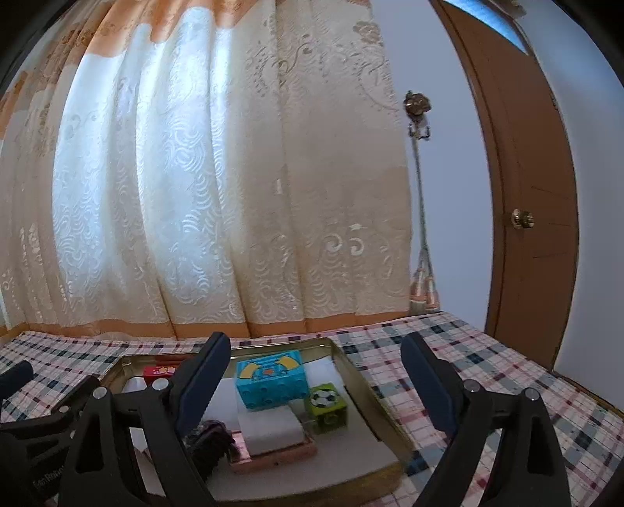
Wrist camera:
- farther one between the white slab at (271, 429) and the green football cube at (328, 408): the green football cube
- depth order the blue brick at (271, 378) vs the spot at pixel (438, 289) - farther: the spot at pixel (438, 289)
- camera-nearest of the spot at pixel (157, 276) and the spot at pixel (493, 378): the spot at pixel (493, 378)
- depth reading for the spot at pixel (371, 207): 379 mm
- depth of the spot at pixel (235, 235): 373 mm
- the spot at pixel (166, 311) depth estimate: 381 mm
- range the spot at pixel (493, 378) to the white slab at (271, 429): 271 mm
